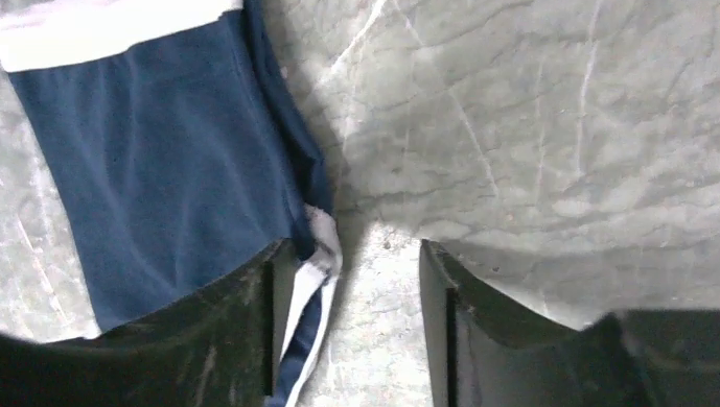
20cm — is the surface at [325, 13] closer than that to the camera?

Yep

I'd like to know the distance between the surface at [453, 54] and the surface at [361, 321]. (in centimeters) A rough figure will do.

10

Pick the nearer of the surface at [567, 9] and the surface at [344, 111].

surface at [567, 9]

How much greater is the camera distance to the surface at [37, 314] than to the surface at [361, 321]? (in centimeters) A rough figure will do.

12

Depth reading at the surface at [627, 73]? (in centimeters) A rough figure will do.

11

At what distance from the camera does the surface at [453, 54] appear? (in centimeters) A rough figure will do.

13

